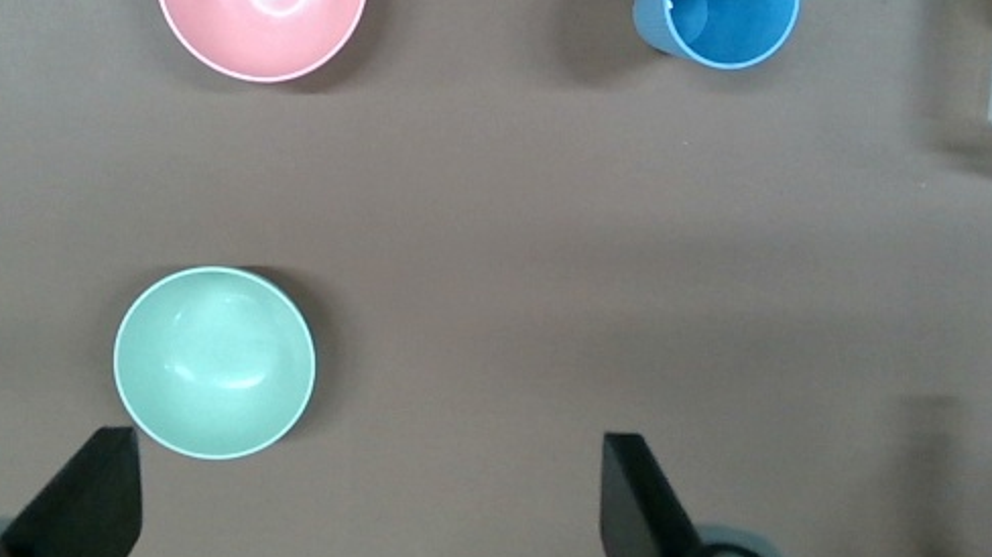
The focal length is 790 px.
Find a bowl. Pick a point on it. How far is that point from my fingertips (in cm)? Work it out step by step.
Where the fingertips would meet: pixel (378, 450), depth ≈ 16.4 cm
Bowl: pixel (214, 362), depth ≈ 58.0 cm
Ahead = object depth - fingertip depth = 58.0 - 16.4 = 41.6 cm
Right of the fingertips ≈ -14.8 cm
Down from the fingertips ≈ 8.7 cm
Straight-line distance = √(ahead² + right² + down²) = √(41.6² + (-14.8)² + 8.7²) = 45.0 cm
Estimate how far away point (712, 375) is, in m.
0.599
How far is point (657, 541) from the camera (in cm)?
11.3
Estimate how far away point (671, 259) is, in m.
0.587
